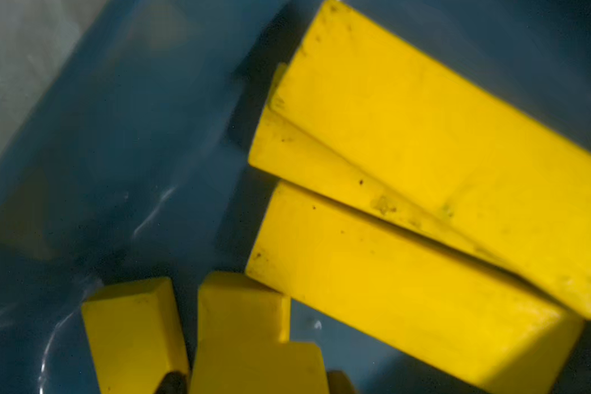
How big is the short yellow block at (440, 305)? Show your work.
True size: about 9.1 cm
Edges: (263, 221), (563, 364)
Size in the image = sqrt((563 - 263)^2 + (364 - 221)^2) = 332 px
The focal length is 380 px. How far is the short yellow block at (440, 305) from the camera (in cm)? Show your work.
Distance = focal length * true size / size in the image = 380 * 9.1 / 332 = 10.4 cm
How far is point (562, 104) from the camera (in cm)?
10.7
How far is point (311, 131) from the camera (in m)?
0.10
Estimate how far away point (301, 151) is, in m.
0.11
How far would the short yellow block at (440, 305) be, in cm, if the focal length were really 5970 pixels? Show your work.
Distance = focal length * true size / size in the image = 5970 * 9.1 / 332 = 163.6 cm
